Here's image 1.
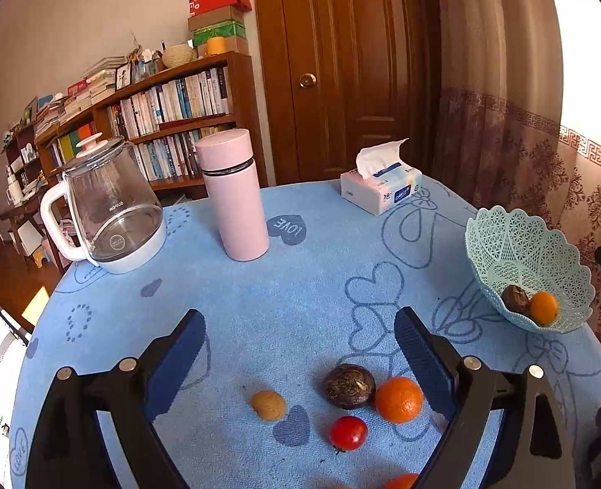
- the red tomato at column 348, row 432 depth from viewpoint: 145 millimetres
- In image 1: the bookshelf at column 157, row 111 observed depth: 937 millimetres
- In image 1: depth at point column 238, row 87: 839 millimetres
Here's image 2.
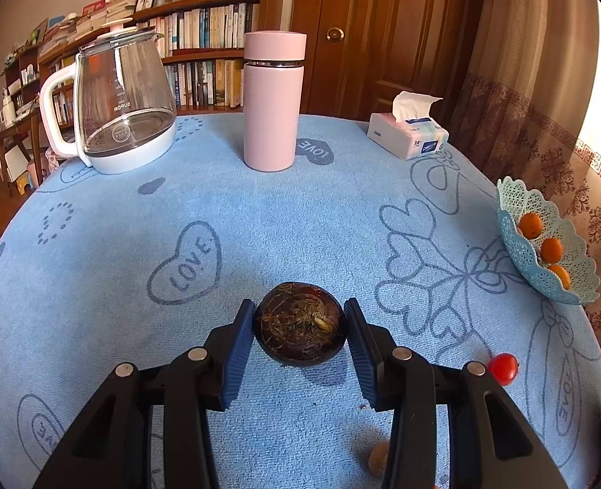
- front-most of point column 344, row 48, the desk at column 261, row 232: The desk at column 261, row 232
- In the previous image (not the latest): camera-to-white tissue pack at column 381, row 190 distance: 373 millimetres
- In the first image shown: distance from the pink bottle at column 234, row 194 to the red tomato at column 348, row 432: 259 millimetres
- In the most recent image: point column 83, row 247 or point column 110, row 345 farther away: Point column 83, row 247
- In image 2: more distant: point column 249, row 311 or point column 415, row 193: Point column 415, row 193
